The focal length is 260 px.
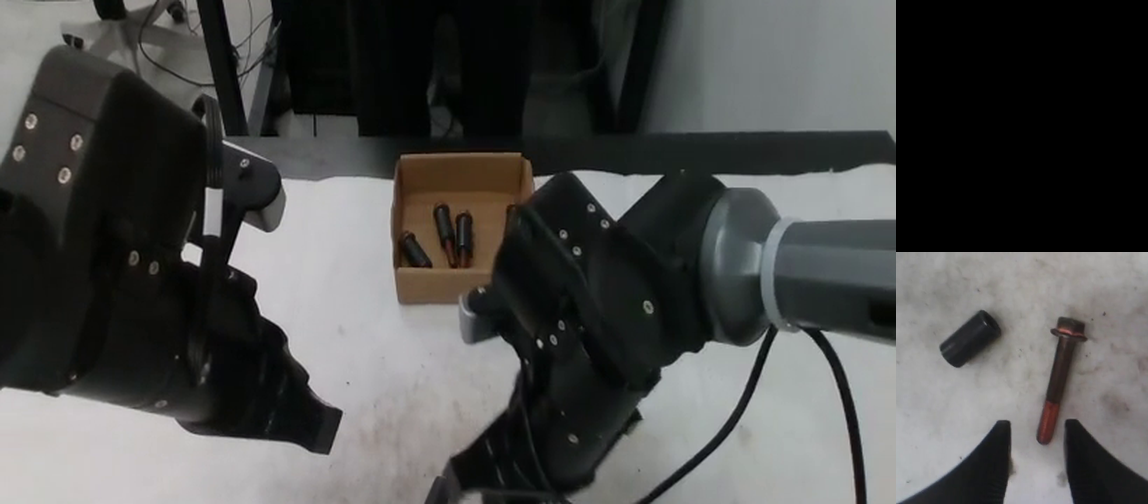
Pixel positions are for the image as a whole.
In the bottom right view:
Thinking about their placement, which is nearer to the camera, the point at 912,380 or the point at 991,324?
the point at 991,324

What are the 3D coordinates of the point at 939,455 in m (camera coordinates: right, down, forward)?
(-0.056, 0.053, 0.185)

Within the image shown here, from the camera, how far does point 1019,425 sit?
165 mm

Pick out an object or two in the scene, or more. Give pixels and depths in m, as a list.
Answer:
- short black sleeve [970,338]: 0.147 m
- reddish flanged bolt [1060,378]: 0.143 m

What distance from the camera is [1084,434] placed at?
100 millimetres

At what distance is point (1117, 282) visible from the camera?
133 millimetres

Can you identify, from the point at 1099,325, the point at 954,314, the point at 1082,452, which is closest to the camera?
the point at 1082,452

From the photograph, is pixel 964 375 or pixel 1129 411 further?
pixel 964 375

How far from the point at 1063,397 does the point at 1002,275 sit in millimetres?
80

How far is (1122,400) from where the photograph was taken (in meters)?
0.145

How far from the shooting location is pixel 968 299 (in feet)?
0.516

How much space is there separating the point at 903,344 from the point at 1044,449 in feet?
0.374

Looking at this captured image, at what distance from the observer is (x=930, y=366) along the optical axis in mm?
174

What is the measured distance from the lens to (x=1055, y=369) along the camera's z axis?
5.60 inches

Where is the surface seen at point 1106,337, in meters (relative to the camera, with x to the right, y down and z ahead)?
(0.047, -0.023, 0.141)

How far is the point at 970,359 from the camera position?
15.8 centimetres

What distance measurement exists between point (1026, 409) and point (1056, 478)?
0.048 m

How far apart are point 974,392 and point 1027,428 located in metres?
0.041
